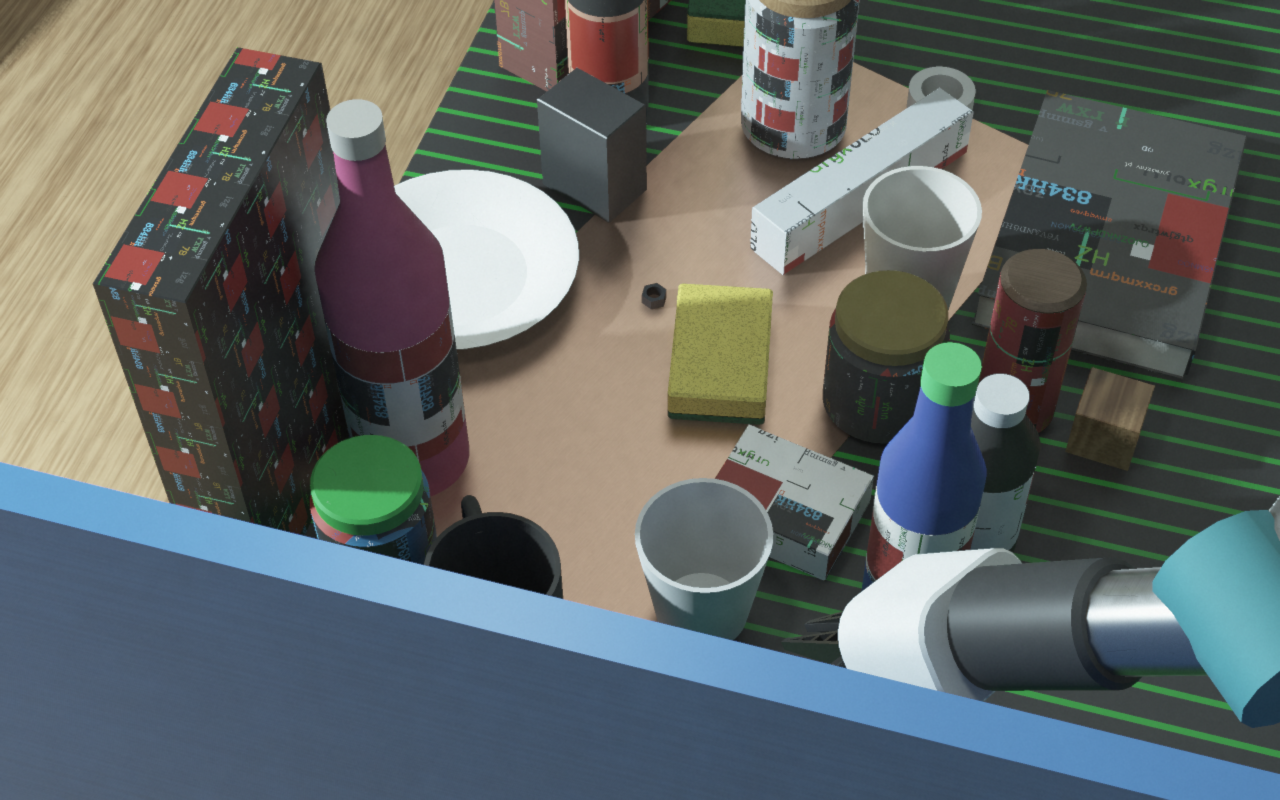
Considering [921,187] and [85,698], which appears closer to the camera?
[85,698]

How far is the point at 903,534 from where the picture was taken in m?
1.088

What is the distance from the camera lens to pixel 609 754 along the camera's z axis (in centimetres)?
73.9

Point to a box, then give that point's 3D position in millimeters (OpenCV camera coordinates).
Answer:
(234,298), at (-220, -55, 1032)

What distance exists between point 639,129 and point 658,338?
0.505 ft

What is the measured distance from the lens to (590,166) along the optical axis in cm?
135.9

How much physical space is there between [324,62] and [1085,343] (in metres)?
1.458

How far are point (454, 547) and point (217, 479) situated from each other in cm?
14.3

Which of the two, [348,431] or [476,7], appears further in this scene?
[476,7]

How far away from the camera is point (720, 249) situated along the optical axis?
137.4cm

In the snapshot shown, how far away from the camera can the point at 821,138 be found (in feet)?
4.634

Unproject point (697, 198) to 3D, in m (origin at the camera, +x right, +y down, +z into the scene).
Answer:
(0.042, -0.149, 1.406)

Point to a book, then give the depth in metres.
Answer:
(1124, 224), 1.343 metres

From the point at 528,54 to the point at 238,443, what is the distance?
501 millimetres

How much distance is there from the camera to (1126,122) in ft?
4.616

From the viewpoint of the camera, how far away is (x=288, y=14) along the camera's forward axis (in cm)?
256.8

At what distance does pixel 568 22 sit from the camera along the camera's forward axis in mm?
1389

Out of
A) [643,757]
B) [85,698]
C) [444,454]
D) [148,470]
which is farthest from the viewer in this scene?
[148,470]

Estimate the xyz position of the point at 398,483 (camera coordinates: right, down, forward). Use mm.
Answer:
(-139, 48, 1097)
